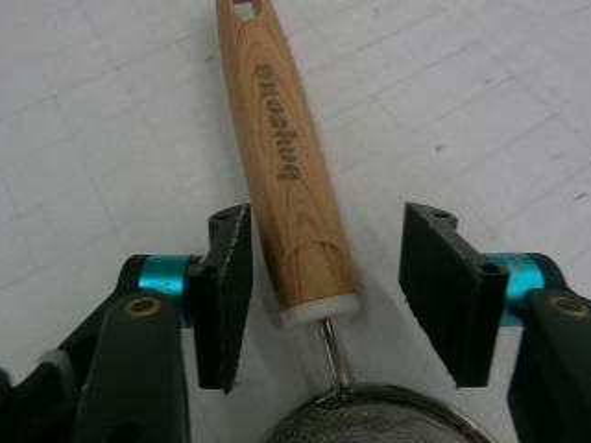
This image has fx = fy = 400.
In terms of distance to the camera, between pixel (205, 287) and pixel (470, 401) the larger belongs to pixel (470, 401).
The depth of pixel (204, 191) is 12 cm.
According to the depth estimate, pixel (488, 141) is 13 cm from the camera.
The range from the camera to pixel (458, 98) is 14 cm.
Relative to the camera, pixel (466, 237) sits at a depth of 12 cm.
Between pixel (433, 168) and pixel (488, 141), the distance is 2 cm.
